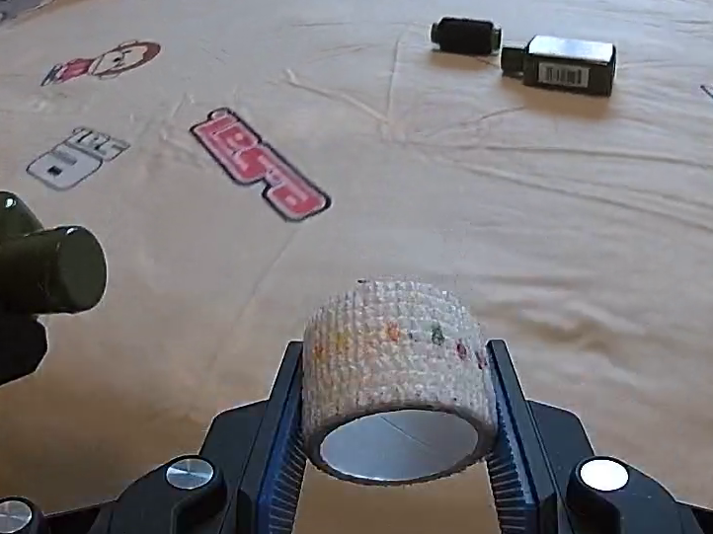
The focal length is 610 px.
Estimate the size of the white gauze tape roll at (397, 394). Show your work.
Actual size ≈ 3.2 cm
Opposite edges: (303, 382), (491, 382)
Size in the image = 491 − 303 = 188 px
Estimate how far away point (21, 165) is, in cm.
38.0
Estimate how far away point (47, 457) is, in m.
0.212
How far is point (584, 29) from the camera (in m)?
0.506
